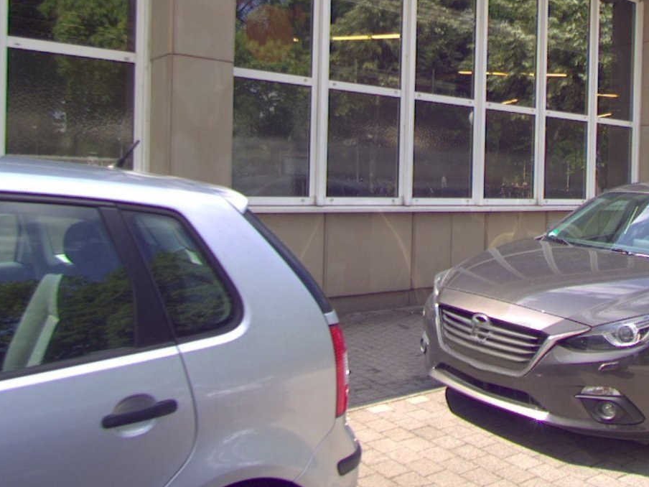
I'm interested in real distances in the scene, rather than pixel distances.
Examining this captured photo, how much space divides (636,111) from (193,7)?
24.4 ft

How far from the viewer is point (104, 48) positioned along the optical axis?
5923 millimetres

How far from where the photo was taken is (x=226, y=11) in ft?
19.5

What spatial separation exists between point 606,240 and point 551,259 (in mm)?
732

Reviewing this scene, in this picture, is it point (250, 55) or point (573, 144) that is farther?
point (250, 55)

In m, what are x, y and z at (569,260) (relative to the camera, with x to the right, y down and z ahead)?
(1.50, 0.10, 4.23)

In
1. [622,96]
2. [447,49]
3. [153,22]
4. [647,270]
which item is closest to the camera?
[647,270]

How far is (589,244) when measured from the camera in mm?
4855

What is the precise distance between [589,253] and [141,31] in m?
4.05

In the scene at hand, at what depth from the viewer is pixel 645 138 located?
10397mm

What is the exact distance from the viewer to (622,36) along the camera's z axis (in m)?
10.7

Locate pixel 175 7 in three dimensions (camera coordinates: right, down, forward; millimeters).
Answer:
(-1180, -1820, 5702)

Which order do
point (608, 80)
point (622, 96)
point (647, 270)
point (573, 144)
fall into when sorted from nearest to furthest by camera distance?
point (647, 270), point (573, 144), point (622, 96), point (608, 80)

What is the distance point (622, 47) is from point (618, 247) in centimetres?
732

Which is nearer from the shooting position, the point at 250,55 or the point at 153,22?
the point at 153,22

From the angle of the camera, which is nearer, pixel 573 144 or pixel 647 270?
pixel 647 270

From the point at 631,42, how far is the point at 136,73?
7951mm

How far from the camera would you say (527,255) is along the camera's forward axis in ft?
14.8

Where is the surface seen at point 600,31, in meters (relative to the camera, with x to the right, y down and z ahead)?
(3.92, -2.88, 9.60)

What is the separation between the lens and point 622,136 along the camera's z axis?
10593 mm

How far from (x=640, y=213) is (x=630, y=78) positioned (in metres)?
5.71

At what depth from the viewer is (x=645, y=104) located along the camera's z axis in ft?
33.9

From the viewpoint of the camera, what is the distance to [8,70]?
5541 mm
